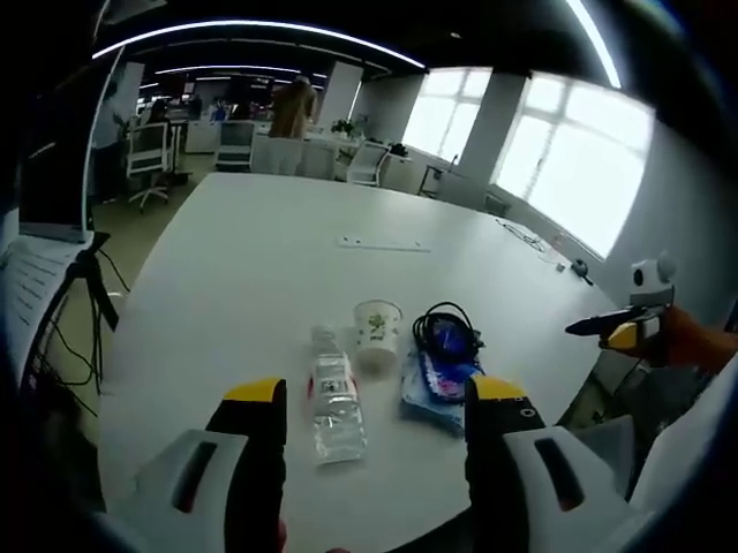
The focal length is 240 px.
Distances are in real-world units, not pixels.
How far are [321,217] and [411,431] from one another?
0.609m

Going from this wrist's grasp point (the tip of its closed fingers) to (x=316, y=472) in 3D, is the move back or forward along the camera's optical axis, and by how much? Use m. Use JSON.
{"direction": "forward", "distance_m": 0.059}

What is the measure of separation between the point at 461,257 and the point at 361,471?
680 mm

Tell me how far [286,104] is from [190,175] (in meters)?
2.068

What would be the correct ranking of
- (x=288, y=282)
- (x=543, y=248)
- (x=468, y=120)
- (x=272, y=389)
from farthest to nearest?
1. (x=468, y=120)
2. (x=543, y=248)
3. (x=288, y=282)
4. (x=272, y=389)

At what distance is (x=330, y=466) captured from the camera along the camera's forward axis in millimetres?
194

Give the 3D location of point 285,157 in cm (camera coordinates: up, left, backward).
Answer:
(57.3, 44.7, -103.2)

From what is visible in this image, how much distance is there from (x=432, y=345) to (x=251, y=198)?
67.9 centimetres

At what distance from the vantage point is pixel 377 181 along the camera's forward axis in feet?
8.924

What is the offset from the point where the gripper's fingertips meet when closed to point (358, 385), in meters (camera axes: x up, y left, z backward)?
(-0.095, 0.022, -0.170)

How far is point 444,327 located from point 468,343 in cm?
5.1

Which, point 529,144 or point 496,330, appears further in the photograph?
point 529,144

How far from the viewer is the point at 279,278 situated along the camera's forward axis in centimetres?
42.0

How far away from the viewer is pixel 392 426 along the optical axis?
0.255 metres

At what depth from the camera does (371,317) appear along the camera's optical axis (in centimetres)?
32.9

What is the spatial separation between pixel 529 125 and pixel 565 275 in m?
2.257

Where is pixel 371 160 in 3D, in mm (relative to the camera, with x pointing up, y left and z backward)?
(1287, 55, -2545)

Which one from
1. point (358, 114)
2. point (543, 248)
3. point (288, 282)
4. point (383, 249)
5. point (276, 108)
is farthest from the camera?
point (358, 114)

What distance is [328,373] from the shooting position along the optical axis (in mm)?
240

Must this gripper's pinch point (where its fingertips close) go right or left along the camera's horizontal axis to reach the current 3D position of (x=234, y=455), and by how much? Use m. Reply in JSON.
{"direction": "left", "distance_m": 0.041}

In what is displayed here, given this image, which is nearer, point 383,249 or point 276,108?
point 383,249

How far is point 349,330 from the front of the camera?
372 millimetres

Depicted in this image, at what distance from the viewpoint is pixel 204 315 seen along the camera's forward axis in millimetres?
297

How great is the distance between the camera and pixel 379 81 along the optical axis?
16.165 feet

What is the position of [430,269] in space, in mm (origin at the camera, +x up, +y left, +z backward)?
(14, -140, -623)

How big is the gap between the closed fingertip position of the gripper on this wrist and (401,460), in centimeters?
19.2

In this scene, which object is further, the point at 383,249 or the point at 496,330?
the point at 383,249
